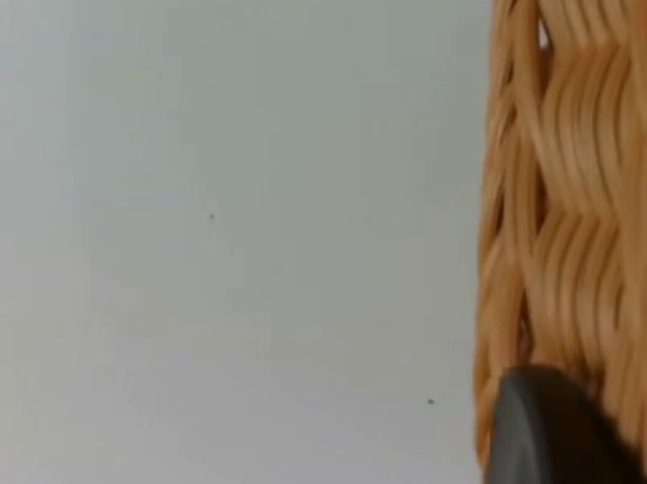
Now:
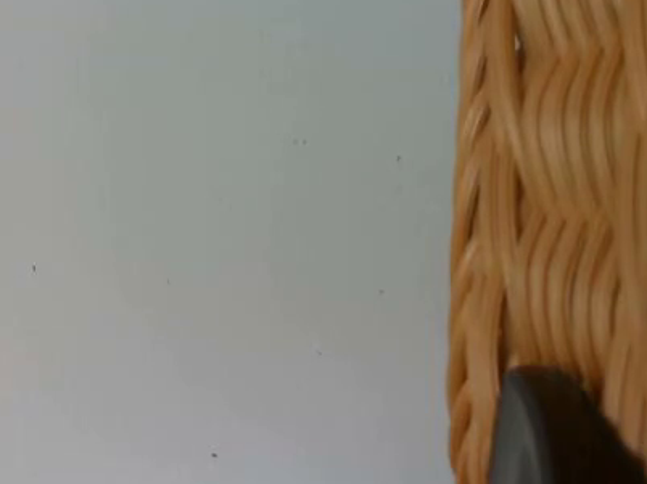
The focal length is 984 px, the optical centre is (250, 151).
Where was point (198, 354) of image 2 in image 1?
[410, 295]
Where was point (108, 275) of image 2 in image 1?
[299, 218]
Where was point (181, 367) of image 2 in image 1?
[391, 311]
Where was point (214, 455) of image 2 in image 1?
[441, 404]
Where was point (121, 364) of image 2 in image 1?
[324, 311]
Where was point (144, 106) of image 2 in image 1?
[319, 29]
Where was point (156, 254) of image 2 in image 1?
[350, 191]
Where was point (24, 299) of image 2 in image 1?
[214, 251]
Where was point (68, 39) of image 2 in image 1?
out of view
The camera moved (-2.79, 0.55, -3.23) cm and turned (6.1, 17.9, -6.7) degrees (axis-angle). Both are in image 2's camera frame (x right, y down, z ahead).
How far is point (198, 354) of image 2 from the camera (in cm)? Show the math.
Match in image 1: (410, 295)
Lens distortion: small
Without the rotation = (410, 295) rotated by (-6.1, -17.9, 6.7) degrees = (76, 405)
Parallax in x = 76 - 198 = -122 px
Pixels from centre = 76 - 250 = -174 px
Depth = (focal length * move right - pixels from centre * move ahead) / parallax = (984 * (-2.79) - (-174) * (-3.23)) / (-122) = (-2745.36 - 562.02) / (-122) = -3307.38 / (-122) = 27.1 cm
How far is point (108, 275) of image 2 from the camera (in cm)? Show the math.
Match in image 1: (299, 218)
Lens distortion: small
Without the rotation = (299, 218) rotated by (-6.1, -17.9, 6.7) degrees = (-31, 316)
Parallax in x = -31 - 108 = -139 px
Pixels from centre = -31 - 250 = -281 px
Depth = (focal length * move right - pixels from centre * move ahead) / parallax = (984 * (-2.79) - (-281) * (-3.23)) / (-139) = (-2745.36 - 907.63) / (-139) = -3652.99 / (-139) = 26.3 cm
